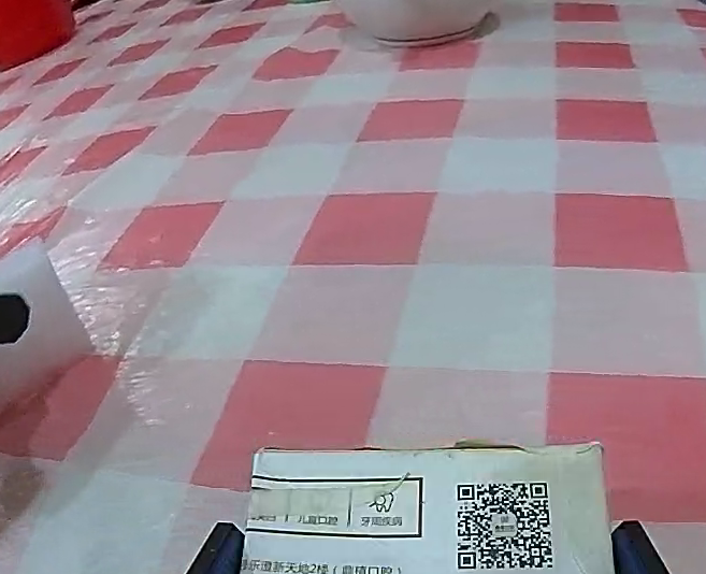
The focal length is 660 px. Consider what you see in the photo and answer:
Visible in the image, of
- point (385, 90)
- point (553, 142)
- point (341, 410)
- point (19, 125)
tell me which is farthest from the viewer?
point (19, 125)

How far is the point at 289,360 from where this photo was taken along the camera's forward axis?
243mm

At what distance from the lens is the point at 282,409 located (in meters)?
0.225

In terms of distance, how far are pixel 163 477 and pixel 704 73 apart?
41.1cm

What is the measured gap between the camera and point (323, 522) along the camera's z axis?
0.364ft

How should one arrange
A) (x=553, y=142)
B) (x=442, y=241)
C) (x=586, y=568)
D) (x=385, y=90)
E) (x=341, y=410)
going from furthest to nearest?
(x=385, y=90) → (x=553, y=142) → (x=442, y=241) → (x=341, y=410) → (x=586, y=568)

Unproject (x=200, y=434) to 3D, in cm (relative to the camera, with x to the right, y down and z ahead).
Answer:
(-5.4, 5.0, 22.2)

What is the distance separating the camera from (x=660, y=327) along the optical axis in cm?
22.0

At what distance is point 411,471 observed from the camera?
0.115 meters

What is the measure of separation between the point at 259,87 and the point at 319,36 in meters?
0.112

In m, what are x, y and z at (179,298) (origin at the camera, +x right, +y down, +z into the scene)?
(-0.077, 0.004, 0.288)

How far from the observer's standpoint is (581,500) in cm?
10.6

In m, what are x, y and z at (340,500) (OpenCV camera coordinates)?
(-0.003, 0.038, 0.113)

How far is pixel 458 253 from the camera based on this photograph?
10.78 inches

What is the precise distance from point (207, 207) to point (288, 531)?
0.258 m

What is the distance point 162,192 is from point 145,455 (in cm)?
19.4

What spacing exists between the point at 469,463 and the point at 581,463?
0.021m

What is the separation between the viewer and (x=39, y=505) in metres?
0.211

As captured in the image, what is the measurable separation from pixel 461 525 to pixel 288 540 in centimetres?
3.0

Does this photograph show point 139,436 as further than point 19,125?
No

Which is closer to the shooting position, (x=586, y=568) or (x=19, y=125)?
(x=586, y=568)

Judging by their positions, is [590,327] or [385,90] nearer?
[590,327]

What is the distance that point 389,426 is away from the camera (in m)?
0.209
